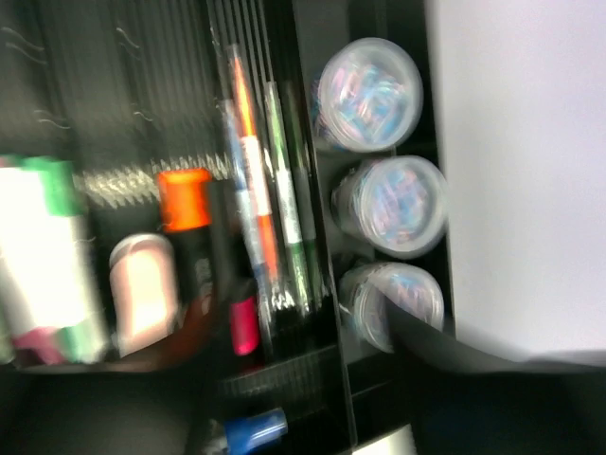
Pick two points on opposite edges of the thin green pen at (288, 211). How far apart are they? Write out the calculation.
True span ≈ 15.4 cm
Edge pixels: (268, 81), (305, 316)
Span in the image = √((305 - 268)² + (316 - 81)²) = 238 px
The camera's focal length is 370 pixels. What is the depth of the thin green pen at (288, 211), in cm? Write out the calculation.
Depth = focal length · true span / span in the image = 370 · 15.4 / 238 = 23.9 cm
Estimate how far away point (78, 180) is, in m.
0.198
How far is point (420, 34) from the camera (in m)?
0.232
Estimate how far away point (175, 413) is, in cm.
6.0
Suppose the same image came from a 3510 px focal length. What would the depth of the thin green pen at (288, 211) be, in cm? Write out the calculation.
Depth = focal length · true span / span in the image = 3510 · 15.4 / 238 = 227.1 cm
